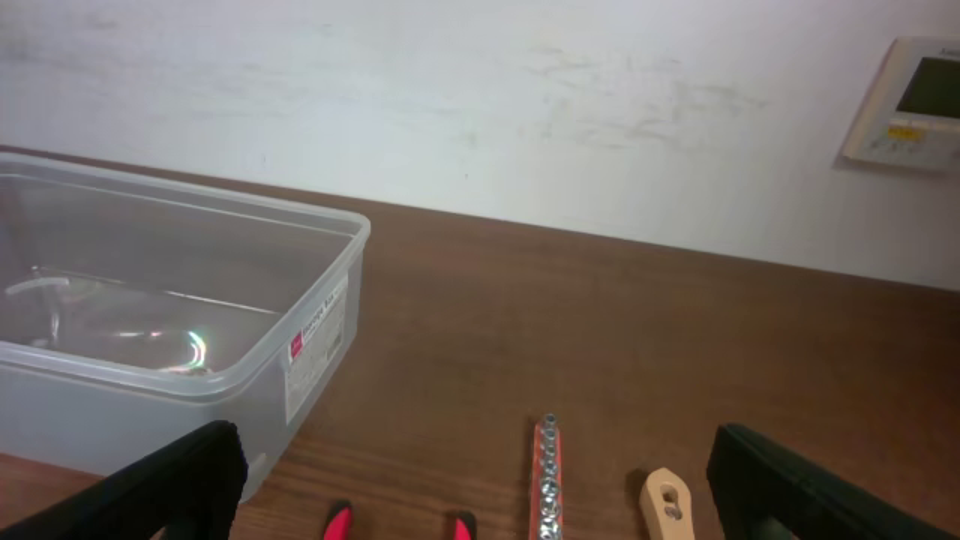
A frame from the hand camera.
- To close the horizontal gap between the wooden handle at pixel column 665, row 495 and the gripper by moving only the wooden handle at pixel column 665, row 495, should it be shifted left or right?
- left
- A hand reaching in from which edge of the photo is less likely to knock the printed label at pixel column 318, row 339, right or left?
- right
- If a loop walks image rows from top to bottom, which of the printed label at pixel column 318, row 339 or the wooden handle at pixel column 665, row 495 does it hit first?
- the printed label
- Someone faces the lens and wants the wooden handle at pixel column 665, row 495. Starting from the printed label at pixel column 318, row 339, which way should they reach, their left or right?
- left
